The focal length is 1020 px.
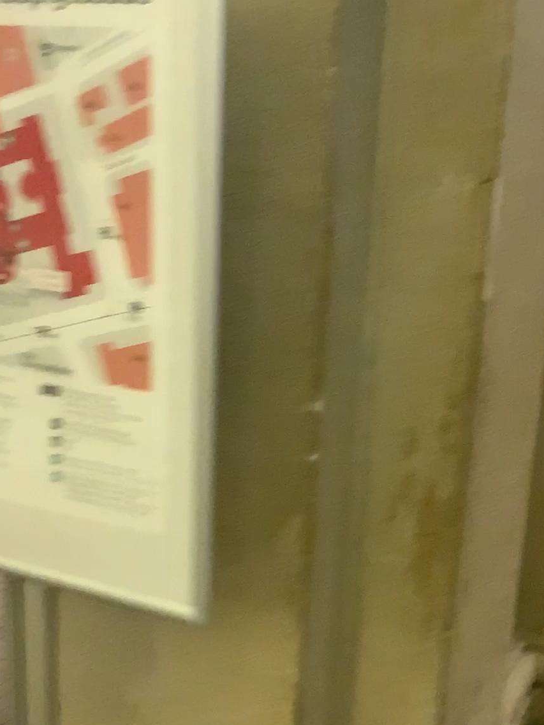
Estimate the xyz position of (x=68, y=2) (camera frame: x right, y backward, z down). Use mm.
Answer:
(-215, -1131, -382)

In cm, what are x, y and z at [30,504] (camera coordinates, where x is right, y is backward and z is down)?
(-30, -129, 18)

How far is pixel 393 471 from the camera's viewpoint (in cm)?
161

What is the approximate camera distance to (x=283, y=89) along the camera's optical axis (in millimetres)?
1387

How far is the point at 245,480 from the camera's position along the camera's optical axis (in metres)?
1.53

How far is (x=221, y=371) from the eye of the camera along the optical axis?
5.02ft

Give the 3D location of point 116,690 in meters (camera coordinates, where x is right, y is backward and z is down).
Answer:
(-0.27, -1.72, 0.56)

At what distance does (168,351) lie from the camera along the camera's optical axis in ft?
3.75

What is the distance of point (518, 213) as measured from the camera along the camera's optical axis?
161 centimetres

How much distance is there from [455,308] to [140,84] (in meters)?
0.62

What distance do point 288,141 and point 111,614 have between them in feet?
2.73

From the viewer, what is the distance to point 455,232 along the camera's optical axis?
1.49 metres

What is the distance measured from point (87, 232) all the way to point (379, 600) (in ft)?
2.69

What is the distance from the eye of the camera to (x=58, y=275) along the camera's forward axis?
3.95ft

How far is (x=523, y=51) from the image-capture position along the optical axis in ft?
4.91

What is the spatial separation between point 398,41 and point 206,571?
829 millimetres
